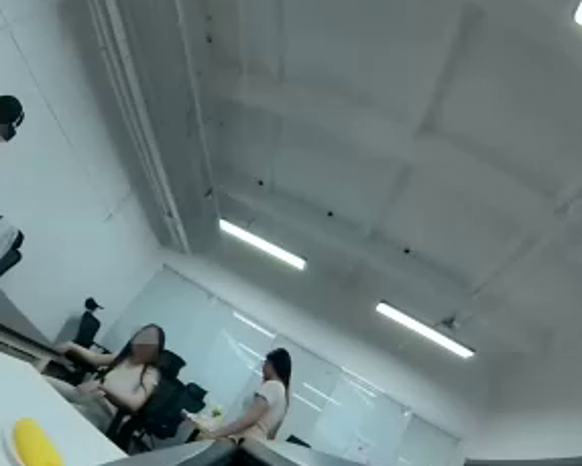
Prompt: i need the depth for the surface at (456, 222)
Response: 3.46 m

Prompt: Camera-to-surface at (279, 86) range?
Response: 3.33 m

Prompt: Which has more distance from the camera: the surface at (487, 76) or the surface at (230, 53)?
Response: the surface at (230, 53)

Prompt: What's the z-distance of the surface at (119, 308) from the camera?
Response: 4.42 m

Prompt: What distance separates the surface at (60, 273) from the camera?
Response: 3.16 m

